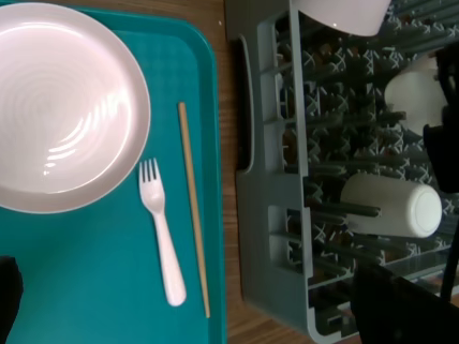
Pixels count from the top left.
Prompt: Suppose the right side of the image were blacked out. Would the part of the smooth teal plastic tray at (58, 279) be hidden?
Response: No.

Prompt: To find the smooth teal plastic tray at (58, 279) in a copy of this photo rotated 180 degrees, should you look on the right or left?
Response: Right.

